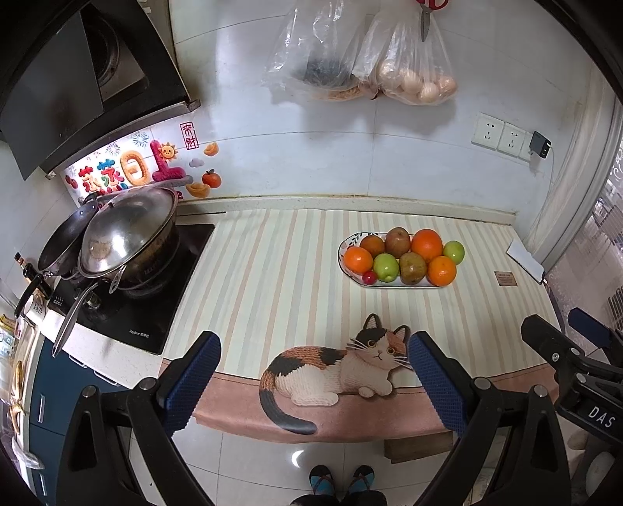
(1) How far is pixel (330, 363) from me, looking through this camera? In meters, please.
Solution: 0.405 m
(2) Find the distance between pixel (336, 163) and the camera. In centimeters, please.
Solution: 57.9 cm
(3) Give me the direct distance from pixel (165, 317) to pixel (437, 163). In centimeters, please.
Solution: 78.0 cm
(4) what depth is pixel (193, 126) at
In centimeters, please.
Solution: 49.4 cm
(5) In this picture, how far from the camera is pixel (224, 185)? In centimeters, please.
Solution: 64.9 cm
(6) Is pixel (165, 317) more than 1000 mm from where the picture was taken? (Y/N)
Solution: N
